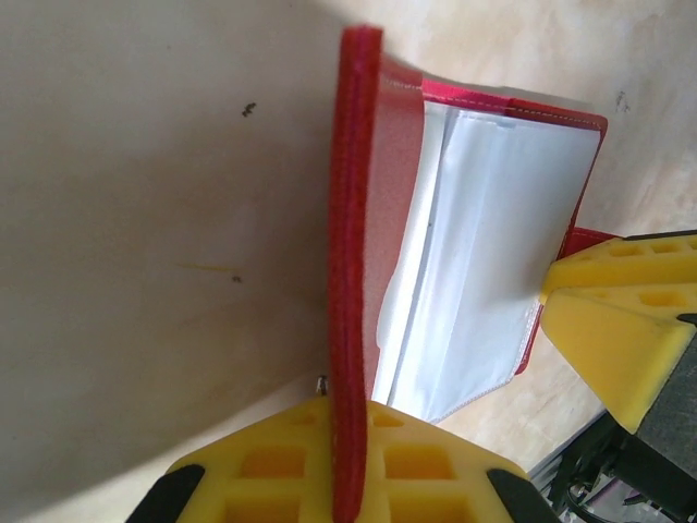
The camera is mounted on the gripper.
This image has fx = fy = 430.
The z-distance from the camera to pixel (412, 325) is 118 mm.
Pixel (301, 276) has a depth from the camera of 96 mm.
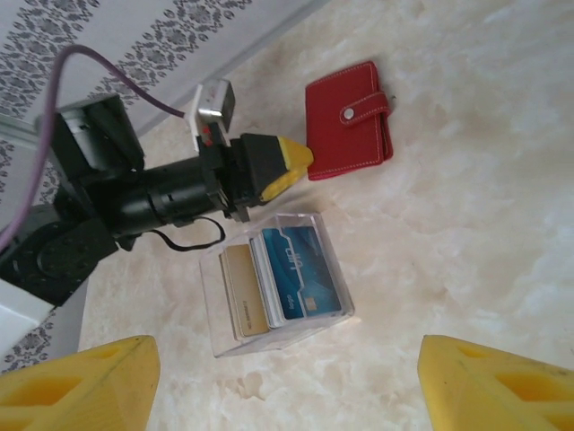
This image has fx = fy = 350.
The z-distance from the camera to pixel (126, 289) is 611 mm.
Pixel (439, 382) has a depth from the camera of 83 mm.
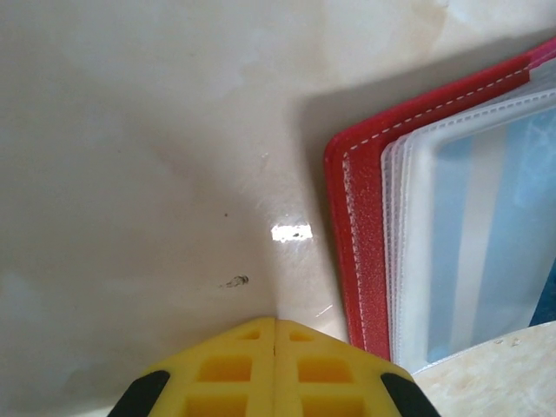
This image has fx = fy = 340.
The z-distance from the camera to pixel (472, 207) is 93 mm.
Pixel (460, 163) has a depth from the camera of 85 mm.
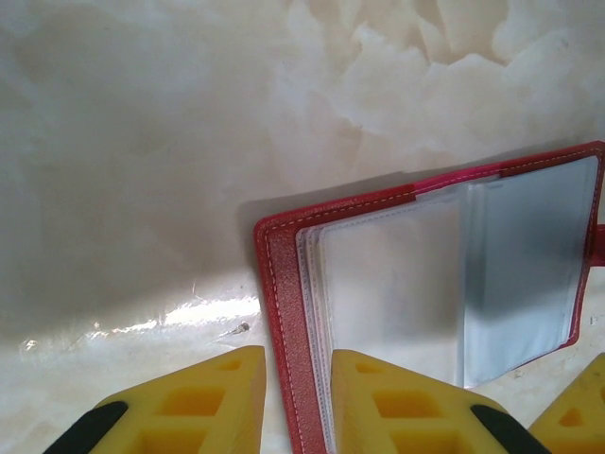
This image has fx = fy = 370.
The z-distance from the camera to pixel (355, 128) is 121 mm.
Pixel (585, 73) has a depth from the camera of 151 mm.
